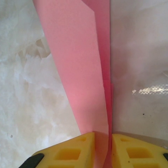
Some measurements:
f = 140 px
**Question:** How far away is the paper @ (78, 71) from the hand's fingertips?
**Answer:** 49 mm

